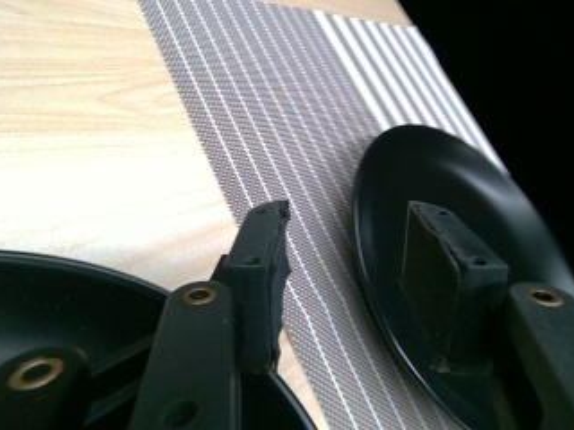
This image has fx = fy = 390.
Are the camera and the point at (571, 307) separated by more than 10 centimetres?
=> no
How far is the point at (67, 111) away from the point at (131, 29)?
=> 7.1 centimetres
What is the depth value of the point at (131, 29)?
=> 22.2 centimetres
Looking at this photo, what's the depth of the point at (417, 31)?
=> 41.5 centimetres
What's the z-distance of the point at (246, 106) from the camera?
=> 23.7 centimetres
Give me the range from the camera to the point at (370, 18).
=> 37.4 centimetres
